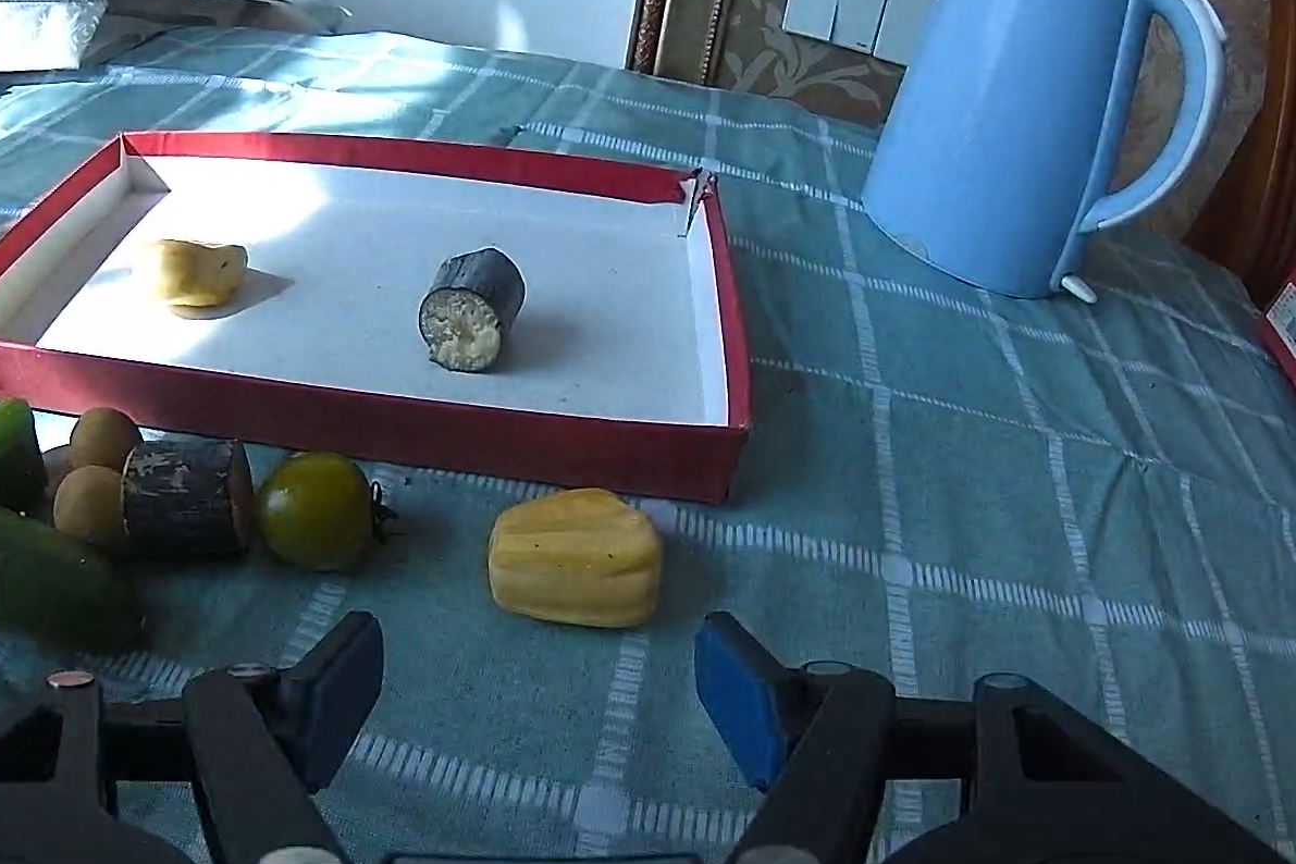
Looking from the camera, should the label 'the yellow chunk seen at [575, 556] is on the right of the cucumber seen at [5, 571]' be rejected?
no
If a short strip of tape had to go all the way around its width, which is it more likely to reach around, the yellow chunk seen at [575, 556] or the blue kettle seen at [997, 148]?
the yellow chunk
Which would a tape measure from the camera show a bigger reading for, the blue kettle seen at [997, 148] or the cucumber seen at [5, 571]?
the blue kettle
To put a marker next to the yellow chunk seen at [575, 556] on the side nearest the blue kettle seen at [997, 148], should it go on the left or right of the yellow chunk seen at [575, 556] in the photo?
right
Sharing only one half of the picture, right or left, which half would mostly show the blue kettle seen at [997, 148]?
right
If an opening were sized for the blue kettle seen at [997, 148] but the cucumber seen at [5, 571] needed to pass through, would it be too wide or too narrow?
too wide
